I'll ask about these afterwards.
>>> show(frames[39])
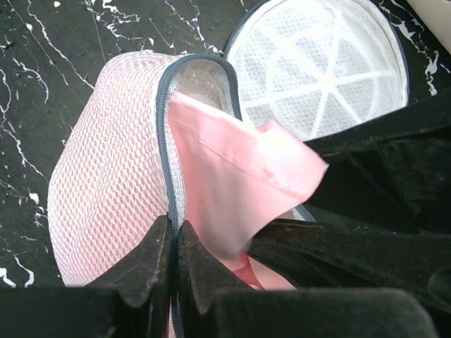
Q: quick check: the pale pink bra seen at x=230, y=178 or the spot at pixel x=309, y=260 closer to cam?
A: The spot at pixel x=309, y=260.
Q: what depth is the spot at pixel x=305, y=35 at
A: 28.9 centimetres.
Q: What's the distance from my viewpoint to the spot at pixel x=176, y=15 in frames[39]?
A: 27.3 centimetres.
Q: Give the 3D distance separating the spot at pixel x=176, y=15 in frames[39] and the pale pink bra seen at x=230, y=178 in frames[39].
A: 19.2 centimetres.
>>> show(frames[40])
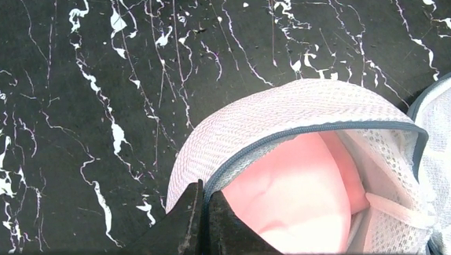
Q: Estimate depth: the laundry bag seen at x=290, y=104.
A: 17.6 centimetres.
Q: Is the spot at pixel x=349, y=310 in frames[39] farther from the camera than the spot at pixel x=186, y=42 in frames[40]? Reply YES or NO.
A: NO.
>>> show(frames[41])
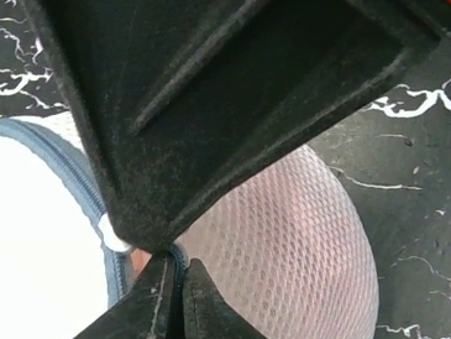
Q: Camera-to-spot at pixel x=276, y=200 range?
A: 18.2 centimetres.
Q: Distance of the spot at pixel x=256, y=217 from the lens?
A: 17.4 centimetres.
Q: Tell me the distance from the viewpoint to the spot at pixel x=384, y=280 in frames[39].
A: 8.5 centimetres.
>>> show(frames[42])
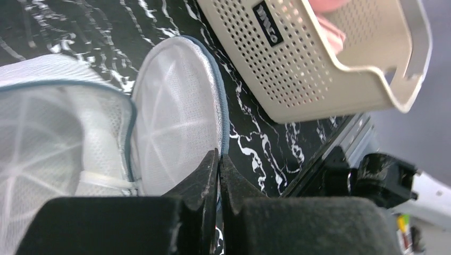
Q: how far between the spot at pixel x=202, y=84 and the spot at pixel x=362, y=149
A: 59.7 centimetres.
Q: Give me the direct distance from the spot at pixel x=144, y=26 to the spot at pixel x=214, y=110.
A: 22.7 centimetres.
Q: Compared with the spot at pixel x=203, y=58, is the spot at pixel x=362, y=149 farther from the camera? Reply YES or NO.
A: YES.
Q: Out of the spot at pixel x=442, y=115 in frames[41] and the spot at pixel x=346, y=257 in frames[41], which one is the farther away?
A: The spot at pixel x=442, y=115 in frames[41].
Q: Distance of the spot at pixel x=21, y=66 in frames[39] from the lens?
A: 24.4 centimetres.
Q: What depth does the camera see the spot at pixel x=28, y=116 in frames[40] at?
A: 31.7 centimetres.
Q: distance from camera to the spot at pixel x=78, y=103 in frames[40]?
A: 31.6 centimetres.
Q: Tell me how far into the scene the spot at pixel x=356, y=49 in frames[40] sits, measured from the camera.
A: 30.7 centimetres.
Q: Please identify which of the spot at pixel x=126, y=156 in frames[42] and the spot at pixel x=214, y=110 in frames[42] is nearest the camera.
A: The spot at pixel x=214, y=110 in frames[42].
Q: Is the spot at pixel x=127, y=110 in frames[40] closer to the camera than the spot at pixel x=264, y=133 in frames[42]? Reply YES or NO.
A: YES.
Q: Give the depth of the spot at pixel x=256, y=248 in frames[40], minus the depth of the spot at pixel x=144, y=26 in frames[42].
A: -22.7 centimetres.
